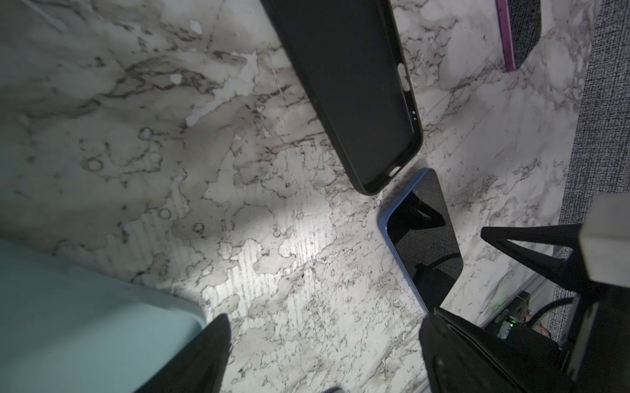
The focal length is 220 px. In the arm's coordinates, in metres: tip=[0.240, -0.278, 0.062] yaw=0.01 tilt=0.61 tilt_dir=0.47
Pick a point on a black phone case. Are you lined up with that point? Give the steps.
Black phone case: at (340, 40)
Going straight down, the gripper lands at: (274, 269)
Gap right in the picture ~ 0.047 m
Gap up in the picture ~ 0.132 m
Picture right, in the arm's axes = (cos(yaw), sin(yaw)) = (cos(0.01), sin(0.01)) = (1.000, 0.010)
Picture up, in the arm's axes = (-sin(yaw), cos(yaw)) = (-0.010, 1.000)
Move = gap right * picture right + gap up * picture up = 0.047 * (1.000, 0.010) + 0.132 * (-0.010, 1.000) = (0.046, 0.132) m
Goal = tip + move = (0.240, -0.278) + (0.046, 0.132) = (0.286, -0.146) m
Distance to move = sqrt(0.046**2 + 0.132**2) = 0.140 m
Lined up (within 0.02 m)? 0.140 >= 0.02, so no
